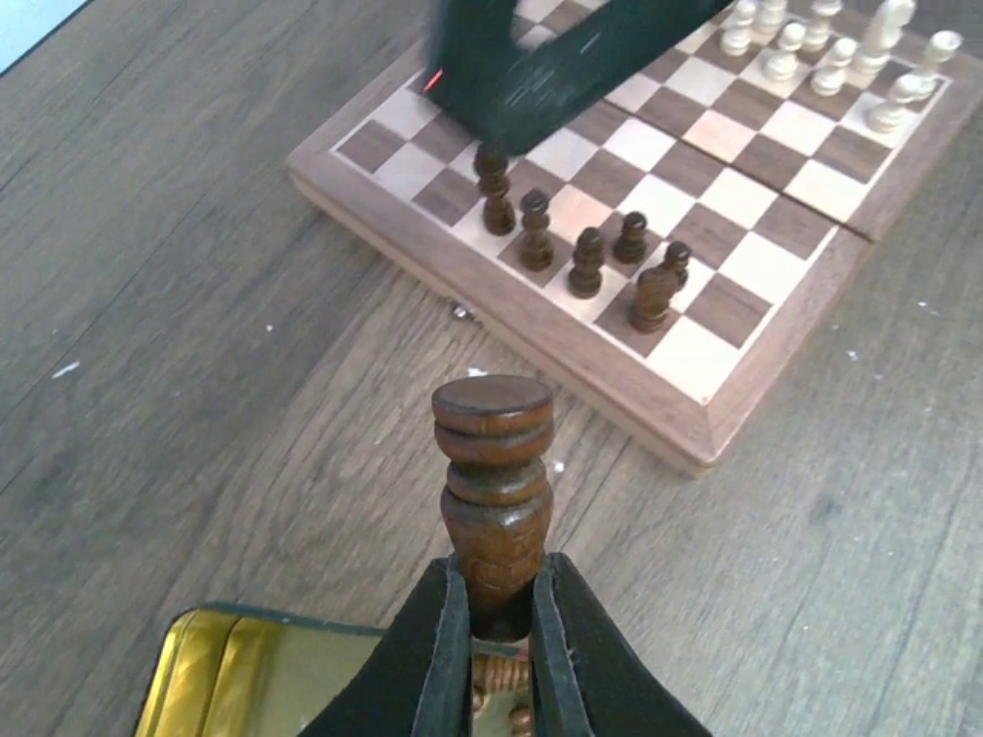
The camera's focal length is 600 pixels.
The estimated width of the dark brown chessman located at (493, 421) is 1.5 cm.
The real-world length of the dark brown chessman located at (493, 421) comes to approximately 3.7 cm.
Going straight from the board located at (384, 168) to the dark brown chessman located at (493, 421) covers 30.0 cm.
